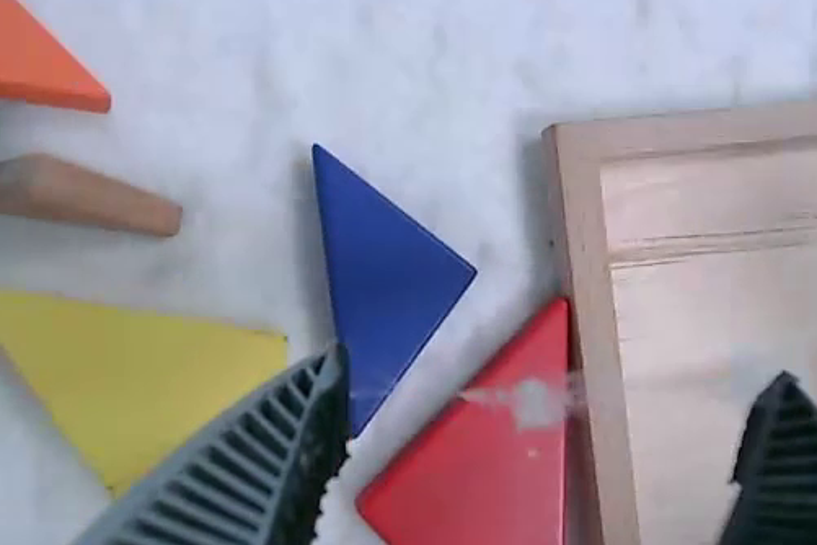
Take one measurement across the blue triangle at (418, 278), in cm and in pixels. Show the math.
Physical size ~ 3.3 cm
Edges: (330, 291), (474, 270)
Size in the image = sqrt((474 - 330)**2 + (291 - 270)**2) = 146 px
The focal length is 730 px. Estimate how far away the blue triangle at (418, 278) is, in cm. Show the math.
Distance = focal length * physical size / size in the image = 730 * 3.3 / 146 = 16.5 cm
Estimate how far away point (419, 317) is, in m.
0.163
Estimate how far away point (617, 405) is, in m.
0.168
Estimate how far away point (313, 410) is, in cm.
10.2
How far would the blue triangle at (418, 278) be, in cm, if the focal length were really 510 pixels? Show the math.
Distance = focal length * physical size / size in the image = 510 * 3.3 / 146 = 11.5 cm
